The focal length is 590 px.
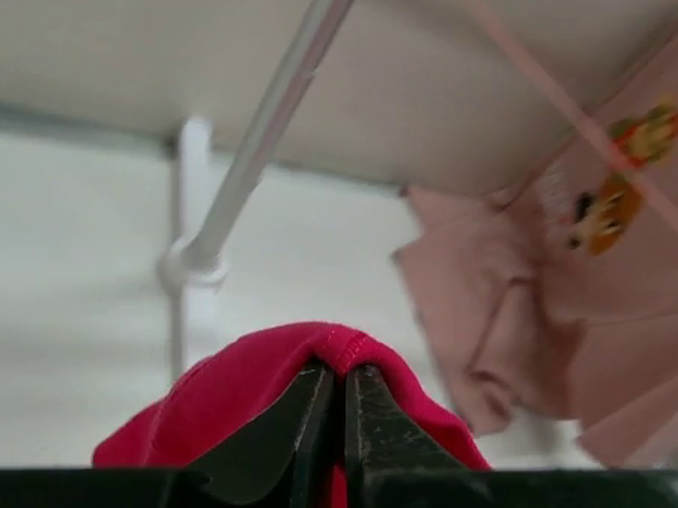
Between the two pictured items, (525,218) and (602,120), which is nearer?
(602,120)

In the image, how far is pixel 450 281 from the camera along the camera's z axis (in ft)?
2.323

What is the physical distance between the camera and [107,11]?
21.26 inches

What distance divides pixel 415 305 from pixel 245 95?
29.4 cm

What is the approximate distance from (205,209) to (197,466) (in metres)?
0.536

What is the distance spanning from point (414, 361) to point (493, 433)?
0.115 meters

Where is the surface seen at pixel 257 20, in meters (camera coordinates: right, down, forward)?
(-0.076, -0.220, 0.577)

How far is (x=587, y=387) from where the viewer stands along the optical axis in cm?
57.8

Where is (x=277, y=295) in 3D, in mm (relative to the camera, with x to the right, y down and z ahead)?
(-62, 42, 596)

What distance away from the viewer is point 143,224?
1.889 feet

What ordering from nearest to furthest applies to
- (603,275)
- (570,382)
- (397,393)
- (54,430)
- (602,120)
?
(397,393) → (54,430) → (570,382) → (603,275) → (602,120)

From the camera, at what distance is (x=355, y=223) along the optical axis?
709 millimetres

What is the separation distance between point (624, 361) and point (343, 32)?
0.426m

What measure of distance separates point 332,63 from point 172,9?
166mm

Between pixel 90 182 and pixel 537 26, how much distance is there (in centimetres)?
49.1

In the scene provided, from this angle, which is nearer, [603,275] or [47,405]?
[47,405]

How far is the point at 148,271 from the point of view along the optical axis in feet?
1.797

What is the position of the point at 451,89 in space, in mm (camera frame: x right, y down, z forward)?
(131, -190, 694)

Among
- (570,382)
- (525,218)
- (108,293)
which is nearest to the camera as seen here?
(108,293)

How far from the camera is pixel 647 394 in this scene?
49.8cm

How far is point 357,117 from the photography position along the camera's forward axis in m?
0.700

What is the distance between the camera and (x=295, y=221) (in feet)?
2.190

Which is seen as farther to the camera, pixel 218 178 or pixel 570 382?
pixel 218 178
